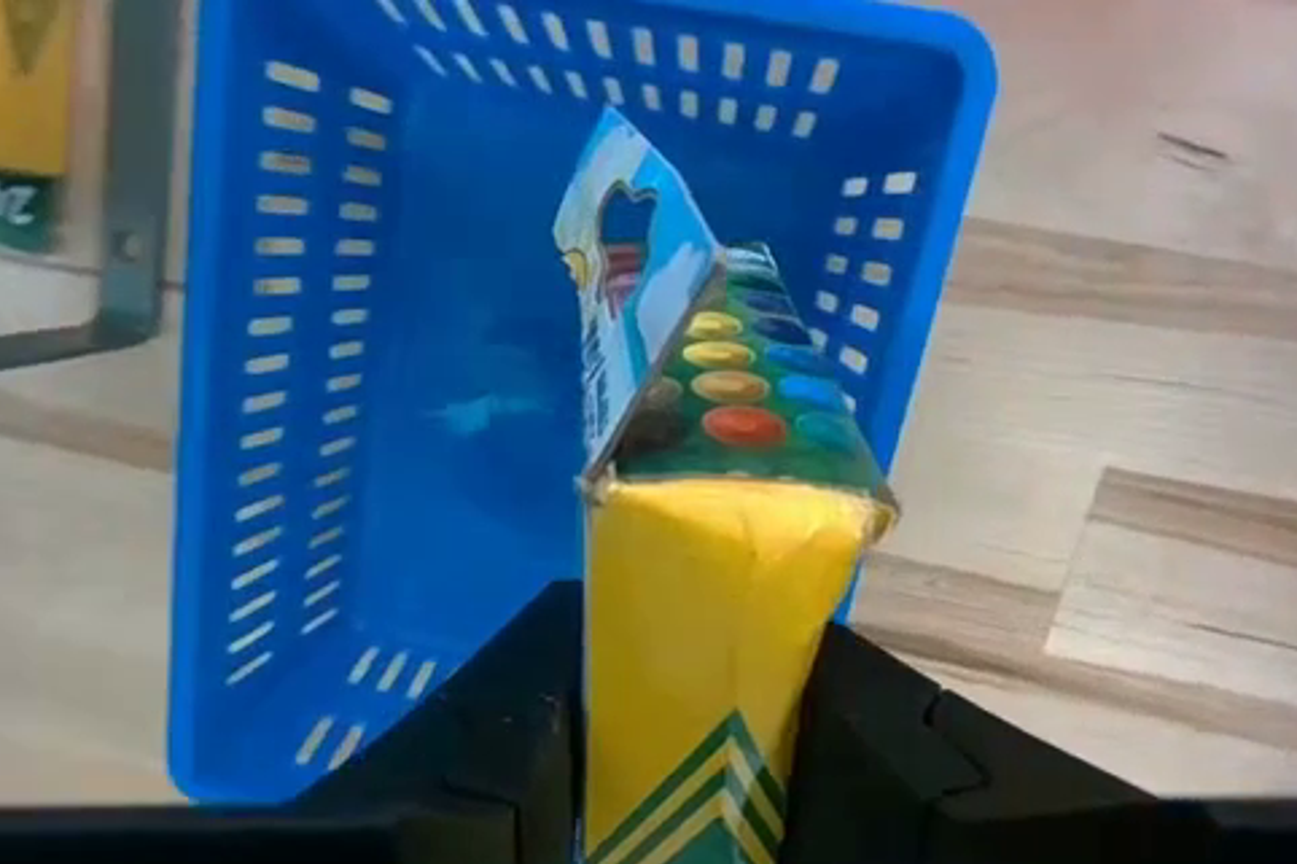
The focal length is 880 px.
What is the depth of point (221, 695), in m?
0.167
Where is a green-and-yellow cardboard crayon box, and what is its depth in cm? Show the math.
Pixel: (738, 496)
Edges: (588, 541), (883, 531)
Size in the image = √((883 - 588)² + (541 - 531)²) = 295 px
Real size ≈ 2.4 cm
Depth = focal length · real size / size in the image = 880 · 2.4 / 295 = 7.2 cm
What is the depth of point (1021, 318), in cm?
17.6
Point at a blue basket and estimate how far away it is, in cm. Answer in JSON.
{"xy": [396, 111], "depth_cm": 17.6}
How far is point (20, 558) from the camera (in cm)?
22.9
